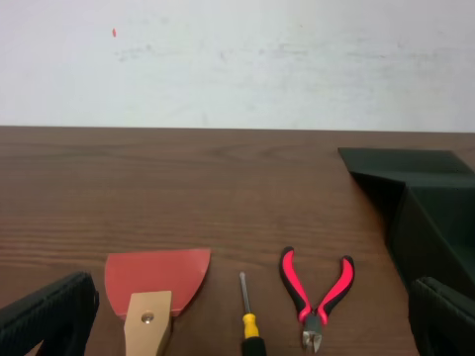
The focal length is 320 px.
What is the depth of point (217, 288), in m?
0.302
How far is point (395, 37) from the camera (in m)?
0.590
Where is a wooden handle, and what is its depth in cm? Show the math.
Location: (147, 320)
Edges: (125, 323), (169, 323)
Span in the image = 169 - 125 = 44 px
Real span ≈ 3.4 cm
Depth = focal length * real span / span in the image = 320 * 3.4 / 44 = 24.7 cm
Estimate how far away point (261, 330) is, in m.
0.265
